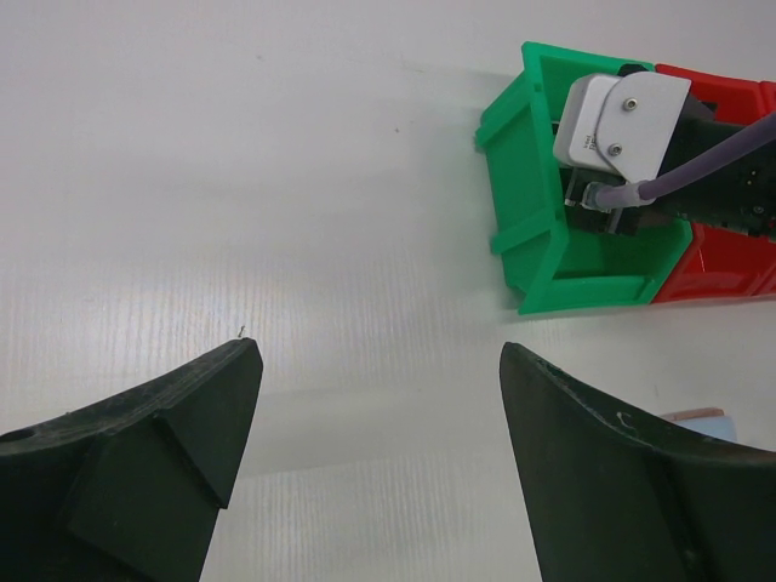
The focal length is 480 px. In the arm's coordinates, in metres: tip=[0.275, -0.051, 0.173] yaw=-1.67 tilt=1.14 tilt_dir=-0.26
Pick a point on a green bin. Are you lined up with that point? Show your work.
Green bin: at (529, 199)
Spot straight below the gripper: (301, 374)
Error right in the picture ~ 0.139 m
Error up in the picture ~ 0.119 m
Picture right, in the arm's axes = (cos(yaw), sin(yaw)) = (cos(-1.67), sin(-1.67)) = (-0.099, -0.995)
Picture up, in the arm's axes = (-sin(yaw), cos(yaw)) = (0.995, -0.099)
Move = error right * picture right + error up * picture up = 0.139 * (-0.099, -0.995) + 0.119 * (0.995, -0.099) = (0.105, -0.150) m
New position = tip + move = (0.275, -0.051) + (0.105, -0.150) = (0.380, -0.201) m
Distance to move = sqrt(0.105**2 + (-0.150)**2) = 0.183 m
Lined up (within 0.02 m)? 0.183 >= 0.02, so no
